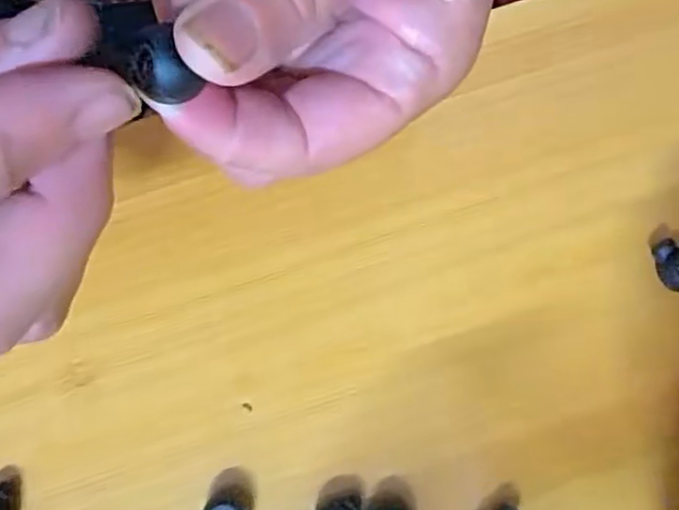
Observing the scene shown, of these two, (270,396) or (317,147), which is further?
(270,396)

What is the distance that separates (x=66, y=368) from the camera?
0.24 m

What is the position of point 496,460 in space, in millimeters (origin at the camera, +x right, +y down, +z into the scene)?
(55, 71, 236)

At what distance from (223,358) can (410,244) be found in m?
0.08

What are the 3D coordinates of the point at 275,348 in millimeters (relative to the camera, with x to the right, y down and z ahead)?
(-22, 33, 240)

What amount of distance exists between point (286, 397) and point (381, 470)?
0.04 meters

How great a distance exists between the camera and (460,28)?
15.7cm

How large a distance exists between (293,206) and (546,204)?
95 mm

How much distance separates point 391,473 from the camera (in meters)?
0.23

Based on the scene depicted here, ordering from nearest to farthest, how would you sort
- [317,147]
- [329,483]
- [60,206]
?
[60,206], [317,147], [329,483]

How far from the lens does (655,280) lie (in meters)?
0.24

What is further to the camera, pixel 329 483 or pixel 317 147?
pixel 329 483

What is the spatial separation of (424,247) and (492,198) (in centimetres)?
3.2

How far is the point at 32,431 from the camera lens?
9.28 inches

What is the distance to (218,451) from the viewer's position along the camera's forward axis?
0.770 feet

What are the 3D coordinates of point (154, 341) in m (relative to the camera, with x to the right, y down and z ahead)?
(-0.064, 0.030, 0.238)

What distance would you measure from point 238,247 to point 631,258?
14.5 cm

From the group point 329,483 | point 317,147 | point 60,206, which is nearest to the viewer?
point 60,206

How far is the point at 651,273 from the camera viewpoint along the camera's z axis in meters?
0.25

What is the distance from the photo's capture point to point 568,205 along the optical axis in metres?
0.25

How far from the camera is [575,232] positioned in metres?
0.25

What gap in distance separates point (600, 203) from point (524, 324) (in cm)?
5.5

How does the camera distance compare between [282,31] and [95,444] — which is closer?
[282,31]
